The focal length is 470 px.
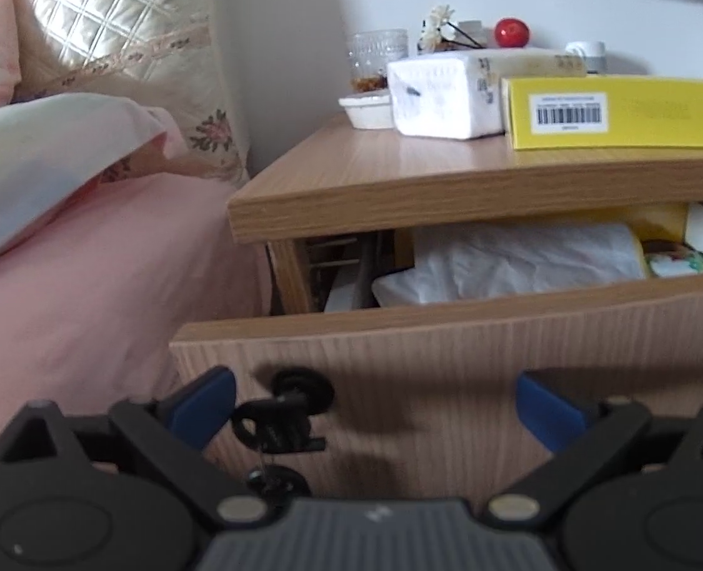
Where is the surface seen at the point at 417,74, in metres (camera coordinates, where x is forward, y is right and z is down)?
(0.296, 0.044, -0.147)

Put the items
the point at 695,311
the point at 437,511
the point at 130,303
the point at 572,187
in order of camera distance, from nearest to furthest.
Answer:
the point at 437,511, the point at 695,311, the point at 572,187, the point at 130,303

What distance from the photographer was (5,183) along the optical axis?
0.839 ft

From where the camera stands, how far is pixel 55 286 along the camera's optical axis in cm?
25.4

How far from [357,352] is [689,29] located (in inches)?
31.08

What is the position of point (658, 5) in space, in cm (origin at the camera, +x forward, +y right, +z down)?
(50.9, 47.9, -44.2)

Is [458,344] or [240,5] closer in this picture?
[458,344]

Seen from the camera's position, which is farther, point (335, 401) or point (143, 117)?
point (143, 117)

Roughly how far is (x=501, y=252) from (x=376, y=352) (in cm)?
16.0

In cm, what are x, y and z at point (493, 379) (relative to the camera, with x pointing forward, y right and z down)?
(14.8, 4.8, 3.2)

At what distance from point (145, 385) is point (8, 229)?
0.147 meters

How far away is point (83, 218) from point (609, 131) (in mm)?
382

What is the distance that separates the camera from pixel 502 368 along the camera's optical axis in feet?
0.480

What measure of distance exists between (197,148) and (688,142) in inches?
20.57

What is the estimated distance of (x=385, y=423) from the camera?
0.161 meters

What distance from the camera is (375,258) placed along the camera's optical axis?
0.996 feet

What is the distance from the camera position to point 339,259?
0.308 m

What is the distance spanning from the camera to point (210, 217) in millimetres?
431

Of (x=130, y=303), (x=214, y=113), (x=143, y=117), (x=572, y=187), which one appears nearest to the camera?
(x=572, y=187)

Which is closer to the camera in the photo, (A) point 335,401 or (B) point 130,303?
(A) point 335,401

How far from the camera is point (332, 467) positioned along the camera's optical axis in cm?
17.2

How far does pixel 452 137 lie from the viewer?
0.950ft

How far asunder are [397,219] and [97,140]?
0.885 feet
